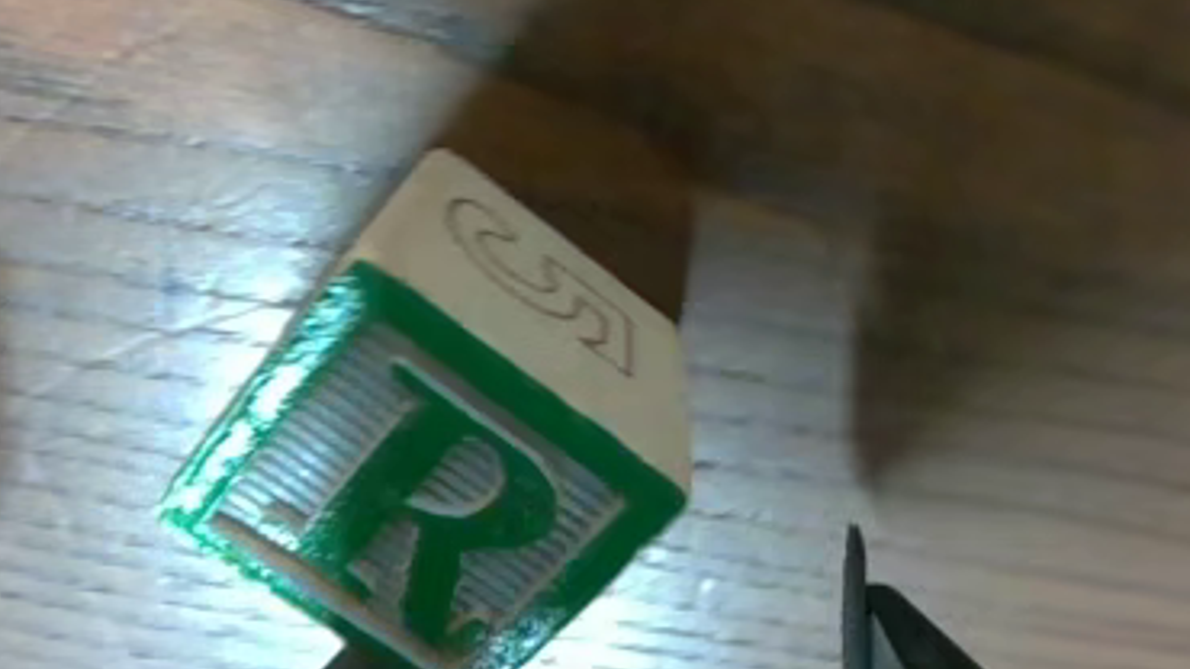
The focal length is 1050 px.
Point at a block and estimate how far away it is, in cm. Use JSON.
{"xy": [435, 474], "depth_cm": 7.4}
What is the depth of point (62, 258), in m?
0.102
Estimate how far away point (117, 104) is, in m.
0.096
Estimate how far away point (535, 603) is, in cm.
7.8
